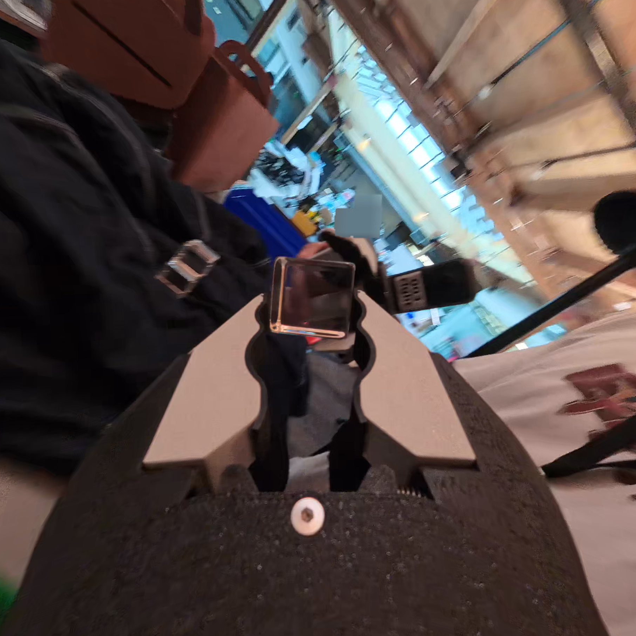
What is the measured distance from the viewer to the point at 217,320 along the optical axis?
0.375m

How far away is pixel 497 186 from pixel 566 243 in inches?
58.11

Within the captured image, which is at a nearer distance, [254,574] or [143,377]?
[254,574]

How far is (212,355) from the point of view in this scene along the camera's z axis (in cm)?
9.1

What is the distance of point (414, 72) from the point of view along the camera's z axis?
442.4 centimetres

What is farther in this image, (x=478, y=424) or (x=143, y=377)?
(x=143, y=377)

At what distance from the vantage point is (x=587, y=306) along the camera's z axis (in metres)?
4.767

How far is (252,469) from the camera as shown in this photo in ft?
0.999

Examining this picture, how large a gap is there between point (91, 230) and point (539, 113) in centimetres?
457.1

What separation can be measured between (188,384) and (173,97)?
58.5 cm

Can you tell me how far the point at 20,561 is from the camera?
173mm

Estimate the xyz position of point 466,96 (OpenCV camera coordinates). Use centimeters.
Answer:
(217.8, -326.8, 424.3)

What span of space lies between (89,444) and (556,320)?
562.5cm

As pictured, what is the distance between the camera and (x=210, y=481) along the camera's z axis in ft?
0.208

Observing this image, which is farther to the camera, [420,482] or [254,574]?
[420,482]

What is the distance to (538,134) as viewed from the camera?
3563 millimetres

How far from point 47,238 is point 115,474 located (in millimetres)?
259

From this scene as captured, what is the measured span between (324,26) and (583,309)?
257.19 inches

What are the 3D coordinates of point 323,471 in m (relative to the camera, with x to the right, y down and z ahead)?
(0.006, 0.211, 0.383)

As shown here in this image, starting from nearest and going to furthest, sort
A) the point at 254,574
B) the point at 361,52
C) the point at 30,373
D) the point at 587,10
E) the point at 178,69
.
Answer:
the point at 254,574
the point at 30,373
the point at 178,69
the point at 587,10
the point at 361,52

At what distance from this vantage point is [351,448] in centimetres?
34.2

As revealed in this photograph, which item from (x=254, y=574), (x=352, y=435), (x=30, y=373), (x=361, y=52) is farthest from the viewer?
(x=361, y=52)

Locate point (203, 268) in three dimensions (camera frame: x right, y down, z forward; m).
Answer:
(-0.151, -0.063, 0.366)
